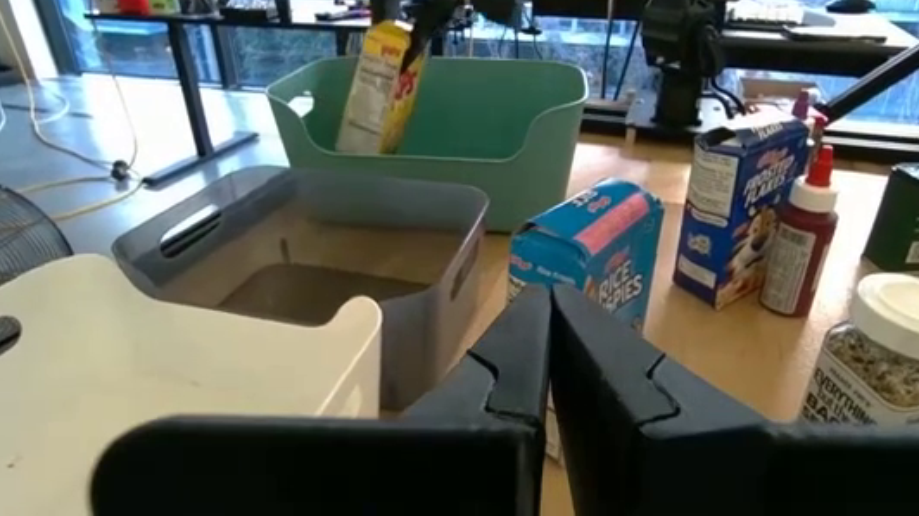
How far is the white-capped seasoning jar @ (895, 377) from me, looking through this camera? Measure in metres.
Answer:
Approx. 0.216 metres
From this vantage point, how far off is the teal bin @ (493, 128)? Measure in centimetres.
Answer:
Approx. 60.5 centimetres
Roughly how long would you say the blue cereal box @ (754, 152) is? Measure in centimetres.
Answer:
Approx. 13.3 centimetres
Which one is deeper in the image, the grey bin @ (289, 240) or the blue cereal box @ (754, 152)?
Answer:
The grey bin
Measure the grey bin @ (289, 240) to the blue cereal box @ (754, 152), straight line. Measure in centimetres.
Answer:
Approx. 34.5 centimetres
